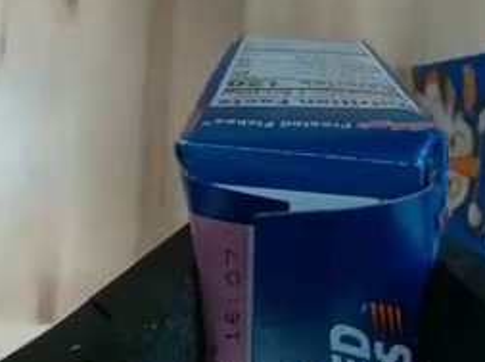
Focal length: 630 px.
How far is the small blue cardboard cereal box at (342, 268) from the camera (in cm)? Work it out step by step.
Real size ≈ 3.2 cm
Opposite edges: (198, 268), (430, 268)
Size in the image = 430 − 198 = 232 px
Depth = focal length × real size / size in the image = 630 × 3.2 / 232 = 8.7 cm
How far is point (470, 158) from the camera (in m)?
0.197
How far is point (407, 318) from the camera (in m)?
0.086
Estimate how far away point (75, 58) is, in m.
0.282
